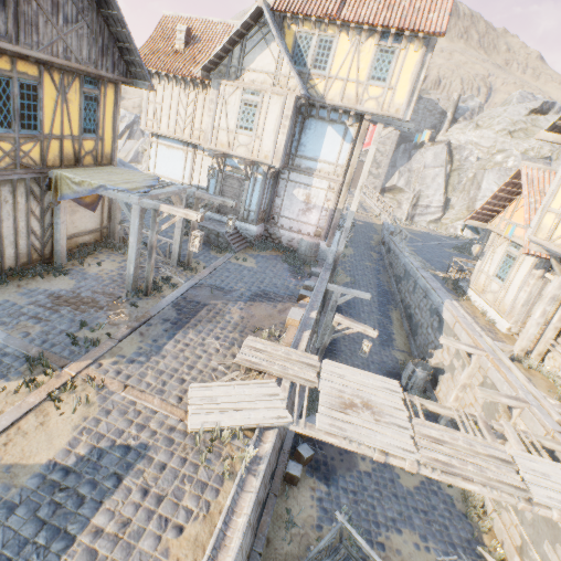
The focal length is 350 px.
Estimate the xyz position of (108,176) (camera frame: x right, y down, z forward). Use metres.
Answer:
(-5.37, -3.26, 10.50)

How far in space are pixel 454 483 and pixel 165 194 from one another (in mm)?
10195

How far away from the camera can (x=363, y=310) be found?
20.2 metres

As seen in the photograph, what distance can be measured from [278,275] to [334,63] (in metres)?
9.06

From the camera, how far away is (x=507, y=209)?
54.1ft

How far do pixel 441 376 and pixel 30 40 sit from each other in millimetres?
17517

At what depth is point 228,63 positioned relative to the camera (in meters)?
15.2

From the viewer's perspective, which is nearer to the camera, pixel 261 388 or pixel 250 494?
pixel 250 494

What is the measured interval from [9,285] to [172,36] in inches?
608

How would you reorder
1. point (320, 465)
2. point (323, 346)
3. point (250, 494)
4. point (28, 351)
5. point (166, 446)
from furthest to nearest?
point (323, 346) → point (320, 465) → point (28, 351) → point (166, 446) → point (250, 494)

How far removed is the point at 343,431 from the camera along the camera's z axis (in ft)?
24.3

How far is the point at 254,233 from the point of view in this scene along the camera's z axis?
17.1m

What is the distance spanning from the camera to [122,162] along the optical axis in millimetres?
22586

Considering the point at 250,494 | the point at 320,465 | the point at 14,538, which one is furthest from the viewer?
the point at 320,465

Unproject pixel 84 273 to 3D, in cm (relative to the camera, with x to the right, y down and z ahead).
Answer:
(-638, -24, 1100)

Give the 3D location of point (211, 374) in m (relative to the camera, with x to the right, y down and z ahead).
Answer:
(-1.64, 2.20, 8.27)

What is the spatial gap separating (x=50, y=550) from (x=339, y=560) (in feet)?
19.0

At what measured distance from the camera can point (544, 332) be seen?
12.8 meters

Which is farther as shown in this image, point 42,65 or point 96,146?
point 96,146

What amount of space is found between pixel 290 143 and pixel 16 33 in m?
10.8

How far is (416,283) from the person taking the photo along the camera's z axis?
64.9ft

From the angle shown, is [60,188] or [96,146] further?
[96,146]

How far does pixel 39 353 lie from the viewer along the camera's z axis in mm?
7168
